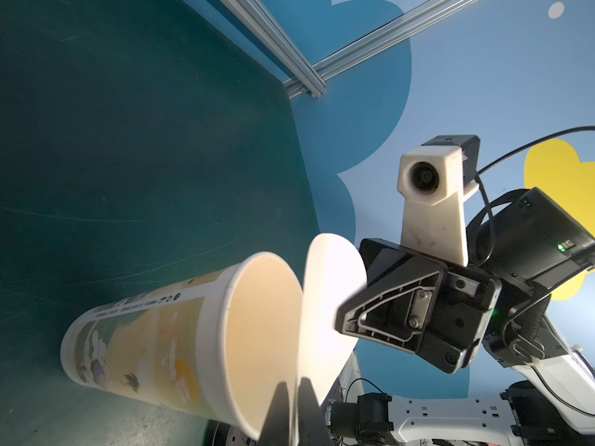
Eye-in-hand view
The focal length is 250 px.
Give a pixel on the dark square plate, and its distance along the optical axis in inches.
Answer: Dark square plate not visible.
At which pixel can you see the cup, and how far away, in inches?
Answer: <158, 331>, 4.8in
Along the viewing direction, how far away is the surface at <12, 51>?
Answer: About 7.5in.
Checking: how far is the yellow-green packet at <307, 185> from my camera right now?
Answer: Not in the image.
Is the surface at <365, 51> more than 50in from where the picture was taken?
Answer: No.
